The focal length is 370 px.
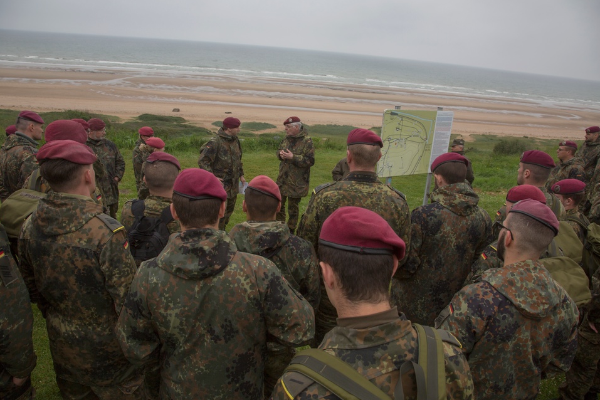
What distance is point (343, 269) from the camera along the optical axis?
65.7 inches

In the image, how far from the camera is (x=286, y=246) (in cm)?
304

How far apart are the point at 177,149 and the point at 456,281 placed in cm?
1373

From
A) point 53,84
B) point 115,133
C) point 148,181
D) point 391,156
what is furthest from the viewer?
point 53,84

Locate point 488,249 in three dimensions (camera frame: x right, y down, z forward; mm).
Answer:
(1613, 421, 3183)

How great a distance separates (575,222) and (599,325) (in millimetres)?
1060

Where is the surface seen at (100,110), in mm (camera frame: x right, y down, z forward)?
(-15647, -6991, 29128)

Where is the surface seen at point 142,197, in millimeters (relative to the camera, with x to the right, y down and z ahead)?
(-2573, -46, 6057)

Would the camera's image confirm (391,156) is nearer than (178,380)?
No

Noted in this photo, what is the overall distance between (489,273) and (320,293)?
1.45 meters

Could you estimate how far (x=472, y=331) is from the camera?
7.49 ft

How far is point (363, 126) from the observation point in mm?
30940

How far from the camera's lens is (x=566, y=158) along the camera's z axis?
811 cm

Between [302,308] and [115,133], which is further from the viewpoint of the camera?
[115,133]

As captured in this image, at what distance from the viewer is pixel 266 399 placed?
366cm

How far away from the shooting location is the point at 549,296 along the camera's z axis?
223cm

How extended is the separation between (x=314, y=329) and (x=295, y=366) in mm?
945

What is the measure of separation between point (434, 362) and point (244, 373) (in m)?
1.37

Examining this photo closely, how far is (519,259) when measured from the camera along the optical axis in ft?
7.85

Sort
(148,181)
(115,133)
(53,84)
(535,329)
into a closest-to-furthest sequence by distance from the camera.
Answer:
1. (535,329)
2. (148,181)
3. (115,133)
4. (53,84)

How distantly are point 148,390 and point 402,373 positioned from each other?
255 centimetres

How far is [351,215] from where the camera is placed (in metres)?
1.74

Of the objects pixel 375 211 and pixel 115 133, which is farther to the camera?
pixel 115 133
